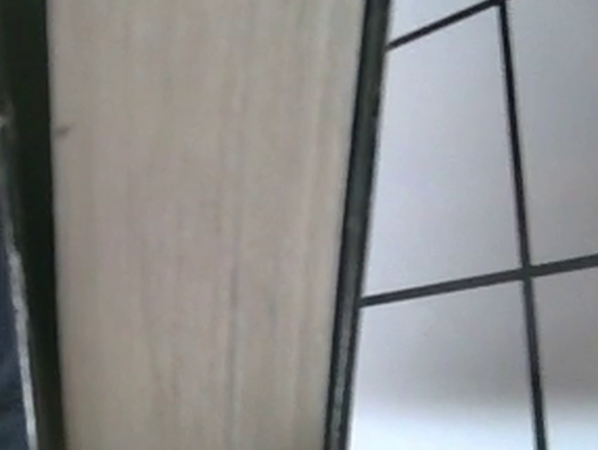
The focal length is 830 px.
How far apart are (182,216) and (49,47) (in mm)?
11

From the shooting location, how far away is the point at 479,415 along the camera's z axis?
0.890ft

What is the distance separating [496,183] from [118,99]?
0.26 metres

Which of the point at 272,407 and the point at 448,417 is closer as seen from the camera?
the point at 272,407

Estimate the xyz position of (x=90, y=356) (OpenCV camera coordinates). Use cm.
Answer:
(-1.2, 0.7, 4.5)

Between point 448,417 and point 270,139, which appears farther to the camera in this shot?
point 448,417

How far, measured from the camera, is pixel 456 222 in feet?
0.96

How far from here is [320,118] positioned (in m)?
0.04

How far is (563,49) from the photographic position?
0.28 metres

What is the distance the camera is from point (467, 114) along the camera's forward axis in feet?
0.99

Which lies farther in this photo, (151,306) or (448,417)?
(448,417)

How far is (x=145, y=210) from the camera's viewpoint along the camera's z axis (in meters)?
0.04

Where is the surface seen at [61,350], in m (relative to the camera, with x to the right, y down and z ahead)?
(-0.013, 0.007, 0.045)

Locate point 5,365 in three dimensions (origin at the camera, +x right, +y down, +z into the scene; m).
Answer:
(-0.137, 0.065, 0.368)

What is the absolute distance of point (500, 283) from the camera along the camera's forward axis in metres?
0.28

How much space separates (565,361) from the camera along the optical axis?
0.26 metres

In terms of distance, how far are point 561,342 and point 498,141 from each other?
7.2 centimetres

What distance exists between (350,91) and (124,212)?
1.3cm

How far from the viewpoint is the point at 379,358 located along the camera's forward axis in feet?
0.98
